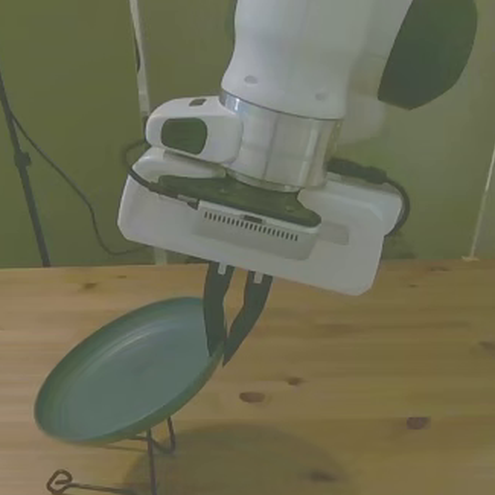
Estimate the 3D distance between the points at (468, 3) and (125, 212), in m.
0.287
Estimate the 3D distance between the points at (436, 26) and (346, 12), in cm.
10.2
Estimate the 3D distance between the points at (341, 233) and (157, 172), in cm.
14.1
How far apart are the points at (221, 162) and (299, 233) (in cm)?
7.7
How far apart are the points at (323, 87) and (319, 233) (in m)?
0.105
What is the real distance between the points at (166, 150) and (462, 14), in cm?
22.8
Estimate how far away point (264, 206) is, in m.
0.436
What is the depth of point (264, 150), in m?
0.389
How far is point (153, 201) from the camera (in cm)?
44.4
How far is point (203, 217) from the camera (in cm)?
44.4
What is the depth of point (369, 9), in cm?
36.2
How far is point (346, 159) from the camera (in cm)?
42.5
